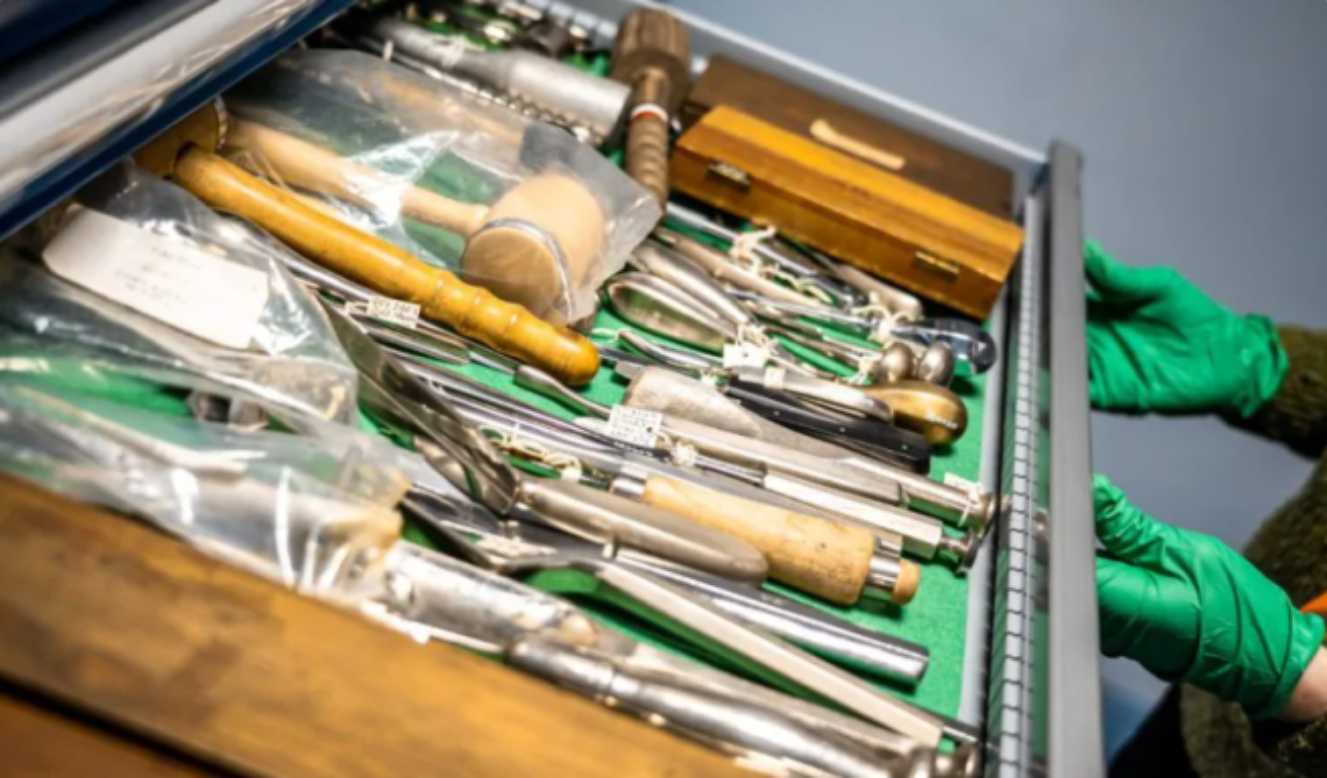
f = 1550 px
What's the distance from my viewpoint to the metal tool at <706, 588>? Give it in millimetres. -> 574
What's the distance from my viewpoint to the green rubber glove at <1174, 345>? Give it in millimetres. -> 1001
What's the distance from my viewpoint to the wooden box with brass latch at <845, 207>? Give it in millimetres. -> 805
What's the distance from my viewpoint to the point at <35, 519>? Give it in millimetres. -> 482
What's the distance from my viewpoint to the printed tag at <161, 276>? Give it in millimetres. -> 582
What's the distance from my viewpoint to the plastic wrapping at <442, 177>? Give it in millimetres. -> 748
